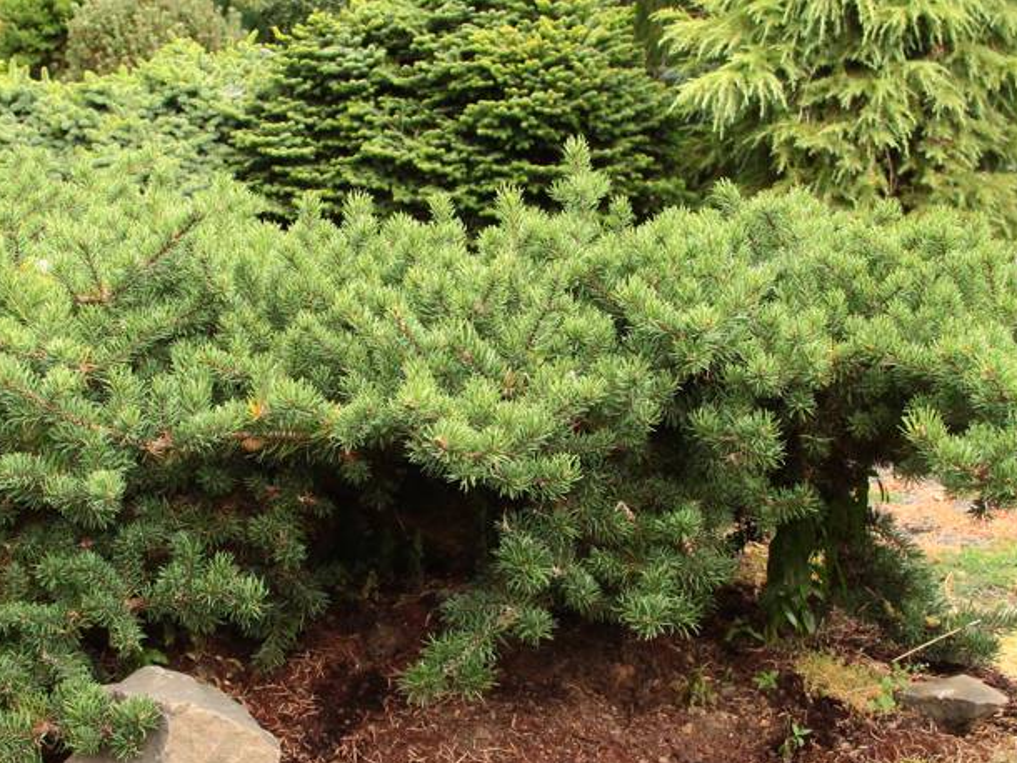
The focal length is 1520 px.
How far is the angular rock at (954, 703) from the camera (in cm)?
393.8
